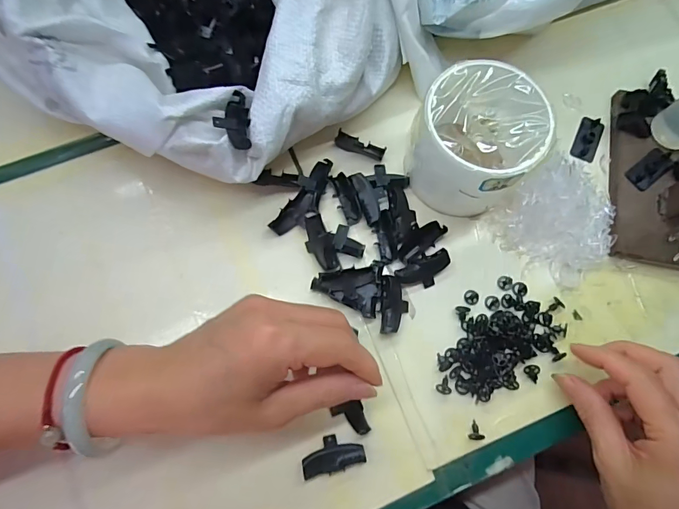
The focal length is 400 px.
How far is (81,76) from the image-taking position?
26.5 cm

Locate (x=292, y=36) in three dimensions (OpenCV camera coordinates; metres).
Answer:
(-0.031, -0.143, 0.265)

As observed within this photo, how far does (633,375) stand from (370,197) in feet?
0.654

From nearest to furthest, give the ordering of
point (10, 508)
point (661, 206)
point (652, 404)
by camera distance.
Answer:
point (652, 404) → point (10, 508) → point (661, 206)

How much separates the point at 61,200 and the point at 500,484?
46.4 cm

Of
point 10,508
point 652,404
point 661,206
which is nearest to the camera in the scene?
point 652,404

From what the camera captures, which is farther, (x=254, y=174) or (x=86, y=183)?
(x=86, y=183)

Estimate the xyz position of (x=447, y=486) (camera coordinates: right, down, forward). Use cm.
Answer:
(7.2, 15.5, 26.9)

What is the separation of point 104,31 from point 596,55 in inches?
15.91

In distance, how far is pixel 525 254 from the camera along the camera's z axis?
1.023 ft

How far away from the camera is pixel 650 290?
306mm

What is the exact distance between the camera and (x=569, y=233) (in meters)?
0.311

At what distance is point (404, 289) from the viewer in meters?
0.301

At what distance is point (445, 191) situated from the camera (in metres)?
0.305

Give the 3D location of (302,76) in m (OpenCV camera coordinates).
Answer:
(-0.024, -0.116, 0.263)

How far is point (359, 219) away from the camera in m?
0.314

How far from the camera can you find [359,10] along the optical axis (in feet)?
0.874

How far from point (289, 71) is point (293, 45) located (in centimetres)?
1.8

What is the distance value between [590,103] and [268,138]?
285mm

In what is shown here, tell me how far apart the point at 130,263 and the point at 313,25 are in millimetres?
215

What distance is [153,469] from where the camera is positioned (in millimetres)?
265

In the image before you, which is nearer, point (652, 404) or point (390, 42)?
point (652, 404)

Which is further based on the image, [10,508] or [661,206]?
[661,206]
